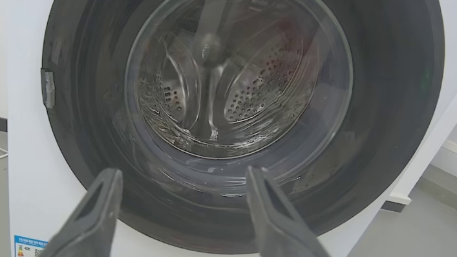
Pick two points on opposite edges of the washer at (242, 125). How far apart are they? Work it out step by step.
True size ≈ 57.6 cm
Edge pixels: (9, 125), (428, 125)
Size in the image = 428 − 9 = 419 px
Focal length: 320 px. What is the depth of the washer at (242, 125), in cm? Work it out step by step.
Depth = focal length × true size ÷ size in the image = 320 × 57.6 ÷ 419 = 44.0 cm
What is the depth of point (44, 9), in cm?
38.3
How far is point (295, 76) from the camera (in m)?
0.47
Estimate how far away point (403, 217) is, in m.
1.29
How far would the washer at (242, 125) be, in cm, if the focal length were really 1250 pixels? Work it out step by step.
Depth = focal length × true size ÷ size in the image = 1250 × 57.6 ÷ 419 = 171.8 cm
